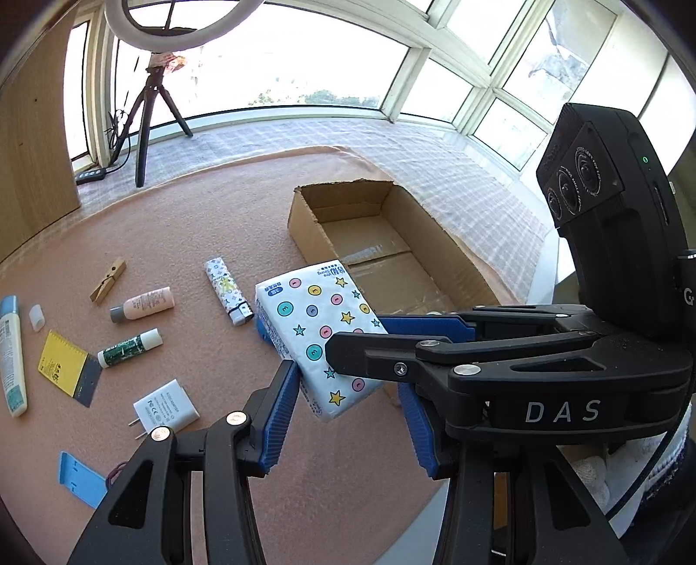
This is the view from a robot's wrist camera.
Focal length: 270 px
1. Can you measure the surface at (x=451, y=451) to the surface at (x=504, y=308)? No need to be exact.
4 inches
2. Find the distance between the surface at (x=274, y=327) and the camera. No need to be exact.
5 inches
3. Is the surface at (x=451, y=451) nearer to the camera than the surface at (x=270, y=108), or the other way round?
the surface at (x=451, y=451)
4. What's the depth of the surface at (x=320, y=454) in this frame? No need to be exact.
8 inches
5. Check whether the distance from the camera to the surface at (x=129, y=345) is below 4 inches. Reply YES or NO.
NO
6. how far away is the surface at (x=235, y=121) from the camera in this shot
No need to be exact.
19 inches
